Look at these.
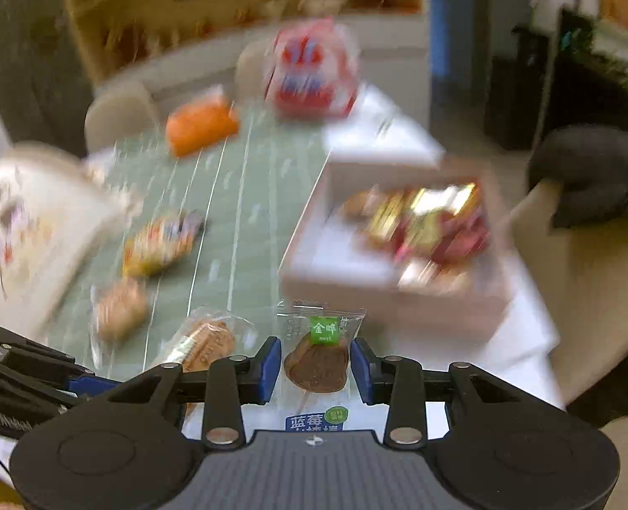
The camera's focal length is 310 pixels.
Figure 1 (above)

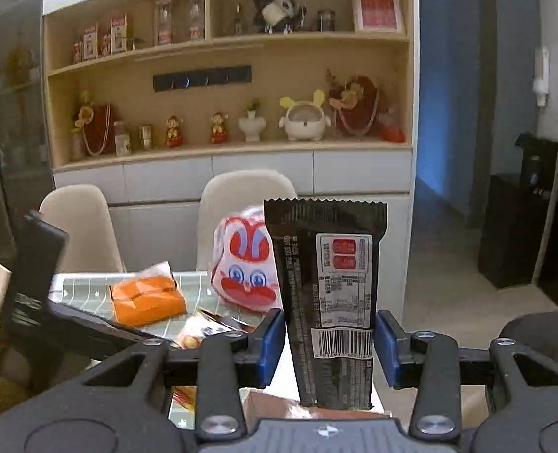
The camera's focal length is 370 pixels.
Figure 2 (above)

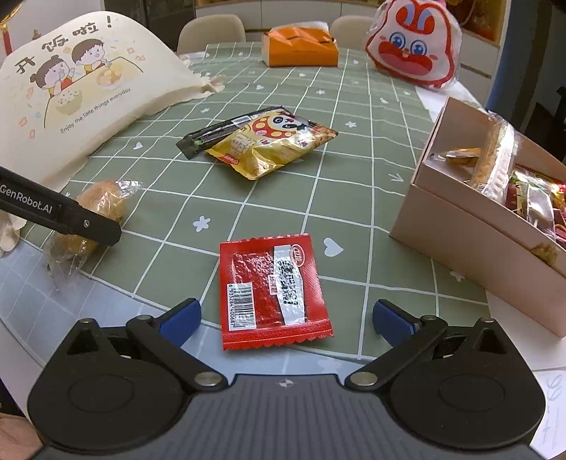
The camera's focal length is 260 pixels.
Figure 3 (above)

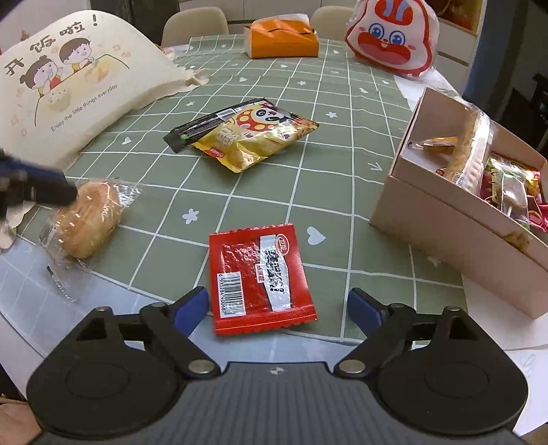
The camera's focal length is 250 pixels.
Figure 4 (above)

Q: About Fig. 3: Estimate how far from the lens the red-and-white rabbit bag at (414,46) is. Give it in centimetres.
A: approximately 38.8 cm
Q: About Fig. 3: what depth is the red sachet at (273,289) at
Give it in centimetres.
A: approximately 15.7 cm
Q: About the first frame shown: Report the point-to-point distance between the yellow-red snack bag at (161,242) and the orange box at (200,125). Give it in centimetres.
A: approximately 33.9 cm
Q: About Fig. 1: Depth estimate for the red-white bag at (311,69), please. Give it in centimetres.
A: approximately 53.9 cm
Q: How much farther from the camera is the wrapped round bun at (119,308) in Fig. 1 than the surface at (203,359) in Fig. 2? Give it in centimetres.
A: 21.1 cm
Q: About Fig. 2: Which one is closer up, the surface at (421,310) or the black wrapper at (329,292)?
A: the black wrapper at (329,292)
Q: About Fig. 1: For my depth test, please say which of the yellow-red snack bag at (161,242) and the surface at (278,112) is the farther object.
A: the surface at (278,112)
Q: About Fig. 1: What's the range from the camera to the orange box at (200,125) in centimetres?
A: approximately 57.6 cm
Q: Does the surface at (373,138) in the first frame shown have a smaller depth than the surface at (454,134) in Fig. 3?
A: no
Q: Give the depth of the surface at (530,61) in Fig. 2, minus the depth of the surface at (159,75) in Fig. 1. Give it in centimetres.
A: 67.5 cm
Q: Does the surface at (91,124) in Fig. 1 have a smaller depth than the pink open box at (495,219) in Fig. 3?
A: no
